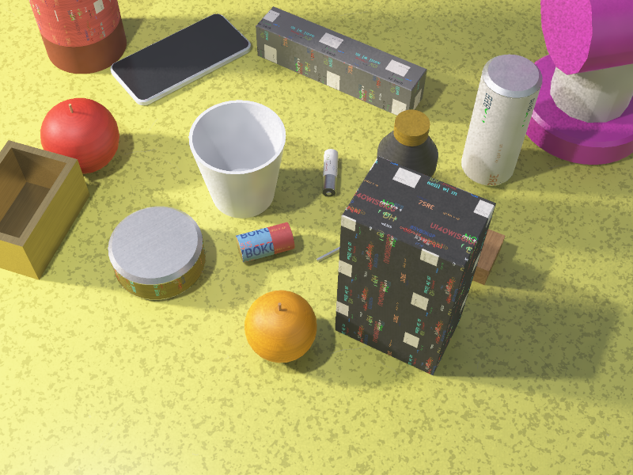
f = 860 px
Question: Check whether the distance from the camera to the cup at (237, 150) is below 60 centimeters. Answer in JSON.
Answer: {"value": false}

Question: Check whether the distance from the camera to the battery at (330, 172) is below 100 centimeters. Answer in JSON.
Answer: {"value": true}

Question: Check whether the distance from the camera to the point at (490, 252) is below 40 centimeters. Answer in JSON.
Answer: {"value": false}

